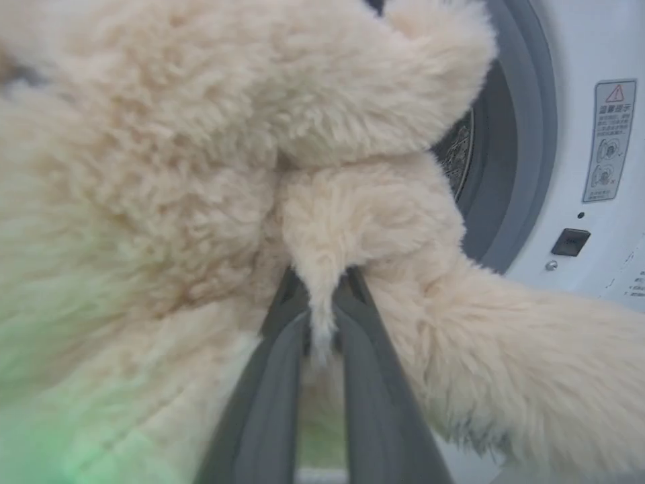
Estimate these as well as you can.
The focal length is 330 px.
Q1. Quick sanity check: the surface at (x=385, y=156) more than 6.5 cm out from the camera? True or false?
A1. True

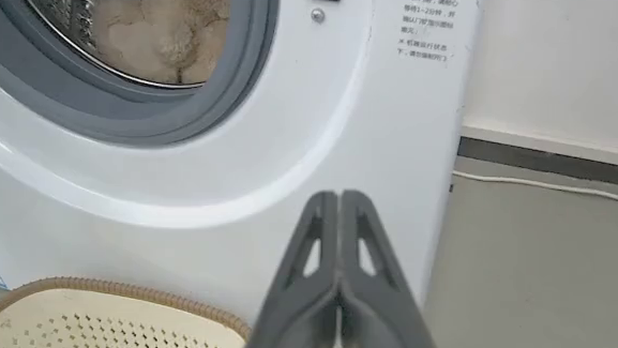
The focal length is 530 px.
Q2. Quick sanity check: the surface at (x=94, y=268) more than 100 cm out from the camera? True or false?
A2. False

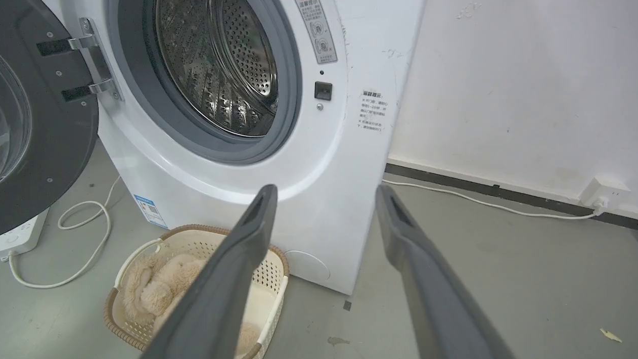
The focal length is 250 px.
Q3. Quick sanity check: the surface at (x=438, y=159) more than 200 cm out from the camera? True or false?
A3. False

